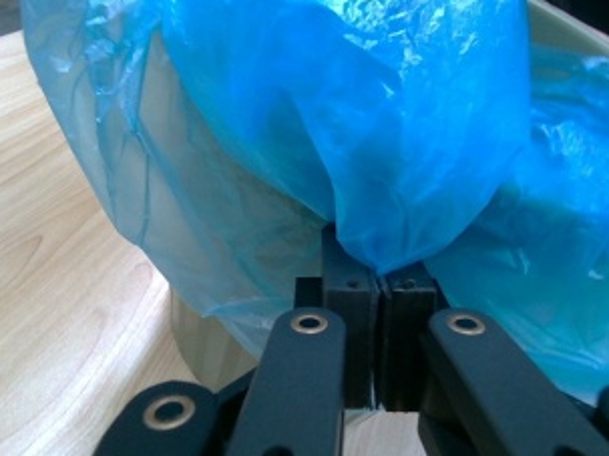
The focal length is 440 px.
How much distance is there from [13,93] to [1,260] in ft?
0.561

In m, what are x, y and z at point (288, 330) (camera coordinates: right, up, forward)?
(-0.003, -0.017, 0.071)

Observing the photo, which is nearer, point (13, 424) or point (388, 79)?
point (388, 79)

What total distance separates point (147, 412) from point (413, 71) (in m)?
0.083

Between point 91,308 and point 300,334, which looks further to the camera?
point 91,308

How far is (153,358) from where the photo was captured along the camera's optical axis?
0.798 feet

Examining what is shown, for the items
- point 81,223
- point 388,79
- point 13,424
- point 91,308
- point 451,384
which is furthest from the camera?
point 81,223

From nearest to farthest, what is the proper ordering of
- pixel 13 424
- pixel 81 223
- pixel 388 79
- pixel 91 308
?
pixel 388 79 → pixel 13 424 → pixel 91 308 → pixel 81 223

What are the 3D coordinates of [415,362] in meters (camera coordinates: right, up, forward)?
(0.021, -0.026, 0.083)

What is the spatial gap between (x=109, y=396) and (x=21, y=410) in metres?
0.038

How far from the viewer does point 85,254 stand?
275mm

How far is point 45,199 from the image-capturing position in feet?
0.965

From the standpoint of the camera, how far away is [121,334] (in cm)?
24.7

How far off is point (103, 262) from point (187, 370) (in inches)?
3.50

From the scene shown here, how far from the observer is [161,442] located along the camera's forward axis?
5.3 centimetres

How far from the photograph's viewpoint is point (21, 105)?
1.145 feet

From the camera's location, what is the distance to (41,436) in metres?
0.204

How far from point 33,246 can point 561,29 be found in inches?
12.74

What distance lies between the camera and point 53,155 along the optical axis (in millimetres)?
323

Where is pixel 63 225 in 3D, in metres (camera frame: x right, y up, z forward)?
(-0.154, 0.001, 0.285)

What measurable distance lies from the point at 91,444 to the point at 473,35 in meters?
0.229

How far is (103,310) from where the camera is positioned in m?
0.253

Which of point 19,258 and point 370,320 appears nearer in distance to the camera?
point 370,320
